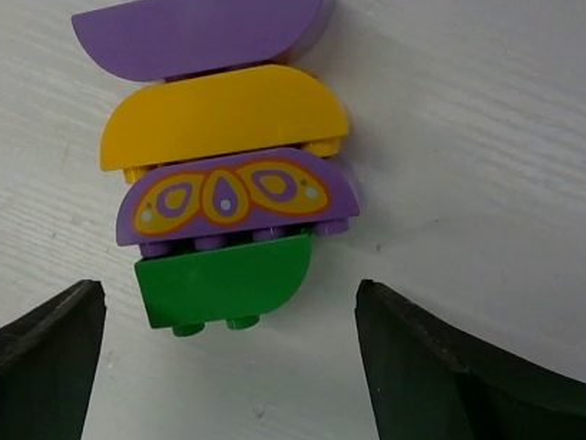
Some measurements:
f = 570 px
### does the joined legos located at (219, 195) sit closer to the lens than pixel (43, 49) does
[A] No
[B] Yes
B

